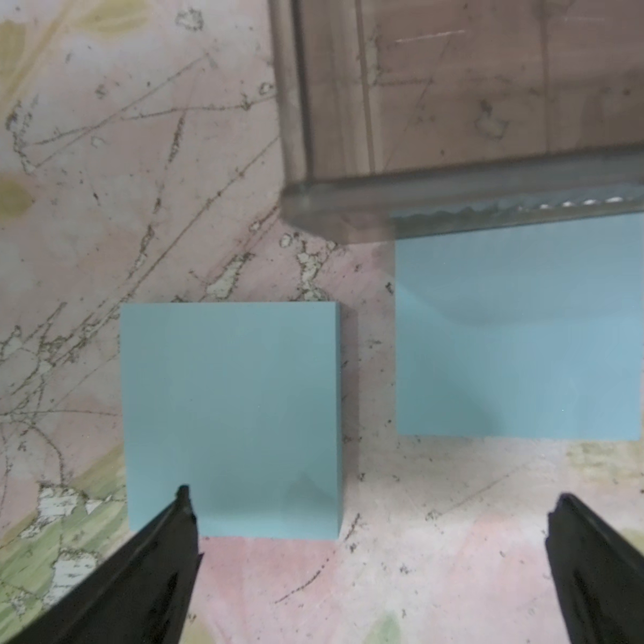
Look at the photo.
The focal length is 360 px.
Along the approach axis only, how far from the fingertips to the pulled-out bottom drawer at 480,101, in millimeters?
77

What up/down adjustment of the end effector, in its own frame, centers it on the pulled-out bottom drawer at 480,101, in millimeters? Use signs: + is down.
-93

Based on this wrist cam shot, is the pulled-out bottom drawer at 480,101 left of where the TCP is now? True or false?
false

